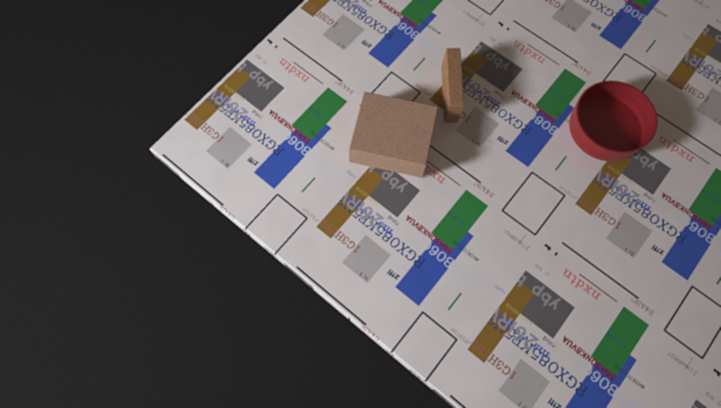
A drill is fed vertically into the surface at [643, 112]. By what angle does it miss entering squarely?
84 degrees.
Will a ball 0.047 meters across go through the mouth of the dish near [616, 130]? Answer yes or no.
Yes.
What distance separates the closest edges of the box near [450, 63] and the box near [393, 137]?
0.014 meters.
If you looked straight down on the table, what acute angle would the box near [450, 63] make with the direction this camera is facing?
1 degree.
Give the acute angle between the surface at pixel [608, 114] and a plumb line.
90 degrees.
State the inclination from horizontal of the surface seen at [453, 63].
0 degrees.
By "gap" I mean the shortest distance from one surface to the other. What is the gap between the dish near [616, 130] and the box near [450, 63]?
0.148 meters.
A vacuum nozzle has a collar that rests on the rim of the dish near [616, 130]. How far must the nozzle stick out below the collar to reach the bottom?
0.032 meters.
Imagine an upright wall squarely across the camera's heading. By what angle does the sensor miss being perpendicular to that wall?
19 degrees.
